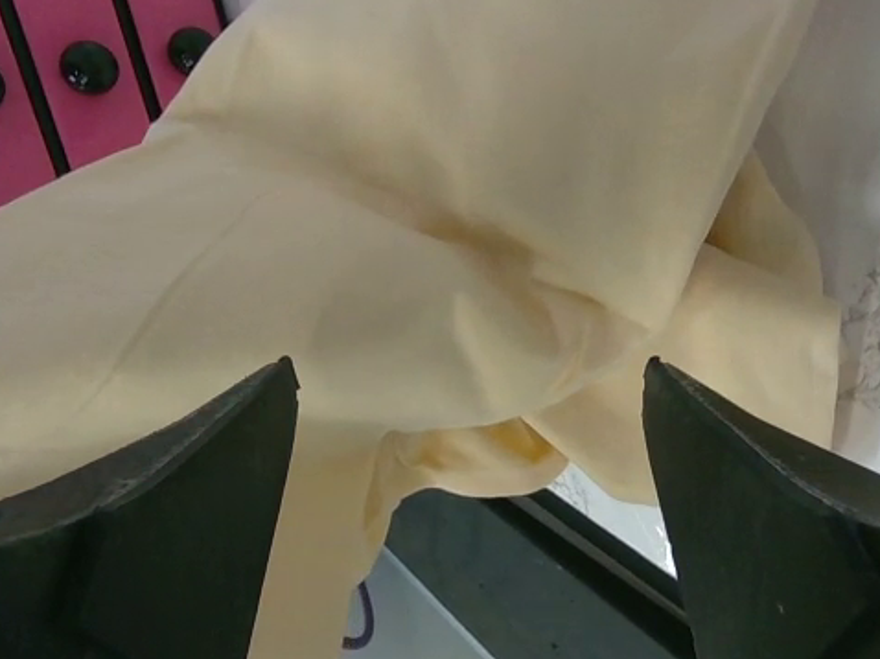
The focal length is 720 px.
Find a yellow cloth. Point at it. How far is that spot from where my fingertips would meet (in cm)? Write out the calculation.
Where the fingertips would meet: pixel (467, 378), depth ≈ 14.9 cm
Yellow cloth: pixel (437, 179), depth ≈ 20.2 cm
Forward = object depth - fingertip depth = 20.2 - 14.9 = 5.3 cm
Right of the fingertips ≈ -0.9 cm
Down from the fingertips ≈ -4.8 cm
Total distance = √(forward² + right² + down²) = √(5.3² + (-0.9)² + (-4.8)²) = 7.2 cm
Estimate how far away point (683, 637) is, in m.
0.292
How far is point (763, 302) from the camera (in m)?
0.174
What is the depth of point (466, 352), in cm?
18.4
